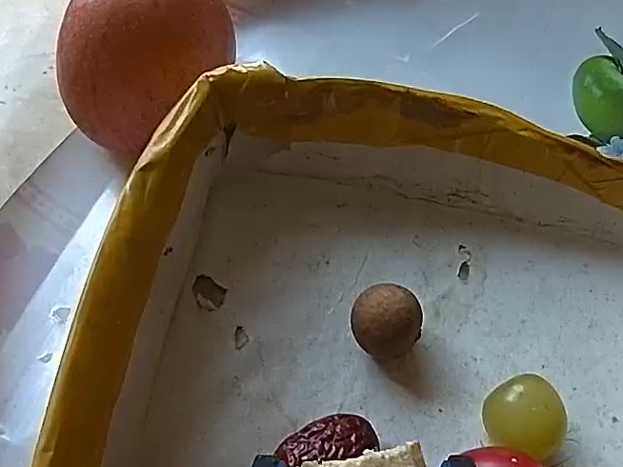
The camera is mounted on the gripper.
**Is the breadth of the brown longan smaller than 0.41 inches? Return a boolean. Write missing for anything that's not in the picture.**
false

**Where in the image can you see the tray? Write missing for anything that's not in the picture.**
(77, 383)

